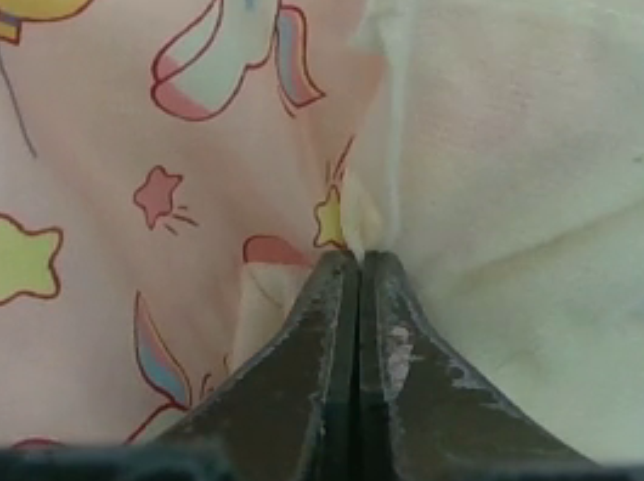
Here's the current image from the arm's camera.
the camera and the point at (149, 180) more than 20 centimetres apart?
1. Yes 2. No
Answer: 2. No
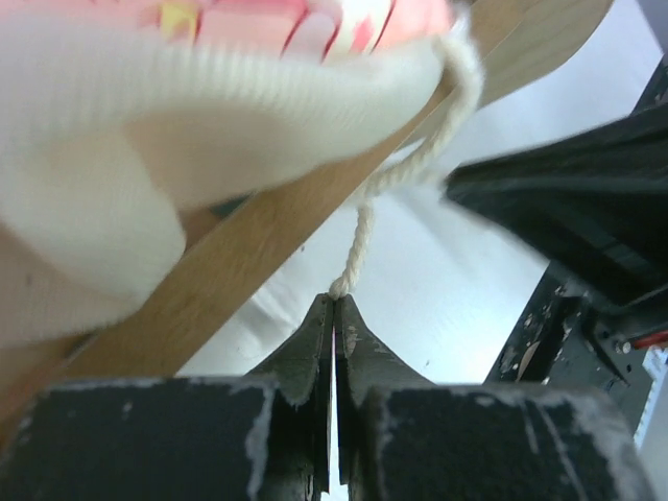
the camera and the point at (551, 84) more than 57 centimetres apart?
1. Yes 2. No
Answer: 2. No
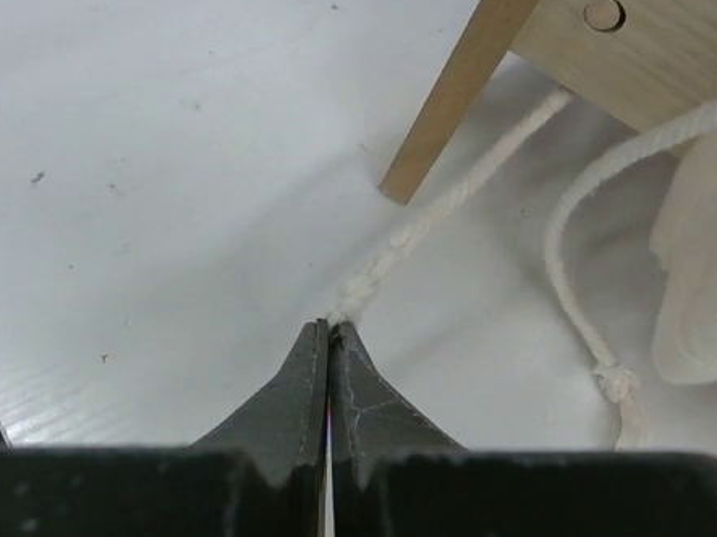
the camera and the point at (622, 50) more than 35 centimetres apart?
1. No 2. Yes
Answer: 1. No
